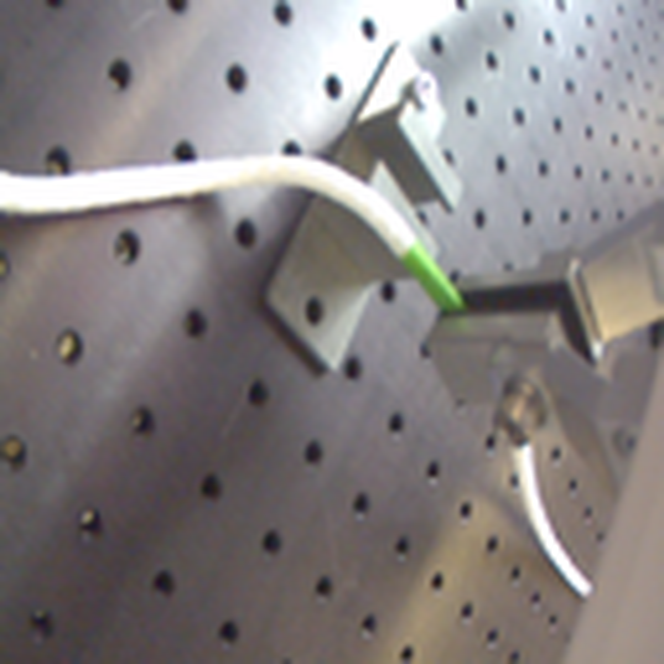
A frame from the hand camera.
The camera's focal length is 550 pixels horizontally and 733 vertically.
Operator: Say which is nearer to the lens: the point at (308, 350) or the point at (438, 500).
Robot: The point at (308, 350).
